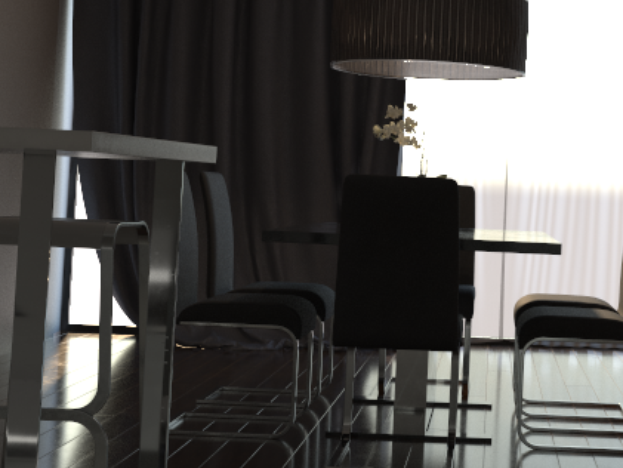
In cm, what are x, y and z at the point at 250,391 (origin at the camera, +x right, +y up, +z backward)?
(-26, -70, -596)

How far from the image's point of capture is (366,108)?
790cm

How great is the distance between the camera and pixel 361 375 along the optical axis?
21.5 feet

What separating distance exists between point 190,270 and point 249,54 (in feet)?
9.76

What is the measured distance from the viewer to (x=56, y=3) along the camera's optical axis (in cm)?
758

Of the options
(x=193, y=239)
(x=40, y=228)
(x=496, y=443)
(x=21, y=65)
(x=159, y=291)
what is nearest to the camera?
(x=40, y=228)

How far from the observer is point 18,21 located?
22.5 ft

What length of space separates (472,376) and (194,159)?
3.78 metres

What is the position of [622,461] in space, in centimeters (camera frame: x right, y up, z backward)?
(109, -81, -455)

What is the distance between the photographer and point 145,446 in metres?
3.26

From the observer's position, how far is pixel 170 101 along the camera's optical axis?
777 centimetres

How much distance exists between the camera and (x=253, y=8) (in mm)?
7793

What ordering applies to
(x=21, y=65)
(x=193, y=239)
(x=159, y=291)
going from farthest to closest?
(x=21, y=65)
(x=193, y=239)
(x=159, y=291)

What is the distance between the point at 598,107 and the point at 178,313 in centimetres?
392

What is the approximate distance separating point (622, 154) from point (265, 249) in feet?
7.46

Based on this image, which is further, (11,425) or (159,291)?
(159,291)

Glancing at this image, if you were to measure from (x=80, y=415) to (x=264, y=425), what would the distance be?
1848mm

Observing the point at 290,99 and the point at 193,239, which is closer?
the point at 193,239

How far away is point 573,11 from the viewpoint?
794cm

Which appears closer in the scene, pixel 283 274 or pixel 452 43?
pixel 452 43

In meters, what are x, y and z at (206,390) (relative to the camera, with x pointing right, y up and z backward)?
(-0.45, -0.69, -5.97)

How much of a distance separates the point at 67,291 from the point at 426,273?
170 inches

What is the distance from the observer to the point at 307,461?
448 centimetres
